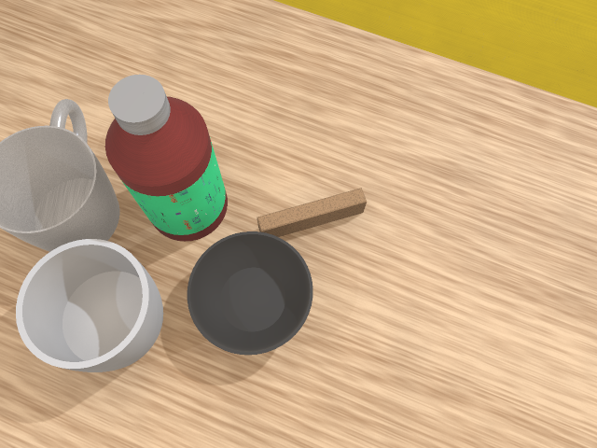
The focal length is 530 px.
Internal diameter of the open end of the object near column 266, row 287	8 centimetres
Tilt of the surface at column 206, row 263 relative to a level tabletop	65 degrees
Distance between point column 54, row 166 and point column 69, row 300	10 centimetres
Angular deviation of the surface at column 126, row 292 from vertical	90 degrees
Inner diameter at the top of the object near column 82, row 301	7 centimetres
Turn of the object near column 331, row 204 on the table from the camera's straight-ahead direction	72 degrees
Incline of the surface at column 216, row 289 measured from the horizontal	45 degrees
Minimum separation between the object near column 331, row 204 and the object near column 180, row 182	3 centimetres
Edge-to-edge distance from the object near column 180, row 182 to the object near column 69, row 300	3 centimetres
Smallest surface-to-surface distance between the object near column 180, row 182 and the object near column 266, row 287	2 centimetres
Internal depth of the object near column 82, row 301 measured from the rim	5 centimetres
